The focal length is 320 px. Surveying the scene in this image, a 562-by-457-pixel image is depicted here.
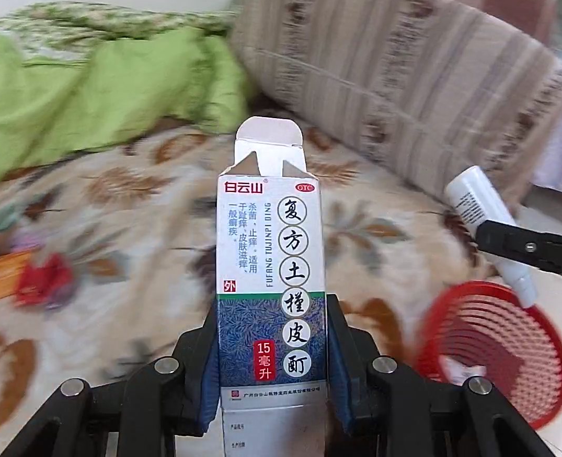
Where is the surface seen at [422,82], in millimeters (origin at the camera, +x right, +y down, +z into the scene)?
(237, -241, 459)

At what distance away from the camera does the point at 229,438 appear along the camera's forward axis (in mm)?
86

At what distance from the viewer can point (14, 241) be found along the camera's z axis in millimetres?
310

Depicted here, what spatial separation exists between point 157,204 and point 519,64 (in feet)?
1.934

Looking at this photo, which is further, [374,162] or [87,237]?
[374,162]

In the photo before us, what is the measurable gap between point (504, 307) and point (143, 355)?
429mm

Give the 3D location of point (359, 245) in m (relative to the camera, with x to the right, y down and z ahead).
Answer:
(0.103, 0.022, 0.411)

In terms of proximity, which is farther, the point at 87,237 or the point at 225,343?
the point at 87,237

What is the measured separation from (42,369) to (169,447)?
26.2 cm

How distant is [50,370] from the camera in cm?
21.4

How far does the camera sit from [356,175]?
0.583 m

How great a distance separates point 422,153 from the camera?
1.643 feet

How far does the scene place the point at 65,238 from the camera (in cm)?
36.5

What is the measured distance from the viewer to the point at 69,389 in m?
0.061

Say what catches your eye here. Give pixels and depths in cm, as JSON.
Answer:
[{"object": "open-topped medicine box", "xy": [272, 281], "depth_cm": 9.8}, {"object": "leaf-patterned bedspread", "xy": [110, 207], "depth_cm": 43.5}]

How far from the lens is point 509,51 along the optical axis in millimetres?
336

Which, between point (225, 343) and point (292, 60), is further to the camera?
point (292, 60)

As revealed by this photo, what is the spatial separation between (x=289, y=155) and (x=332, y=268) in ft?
0.800
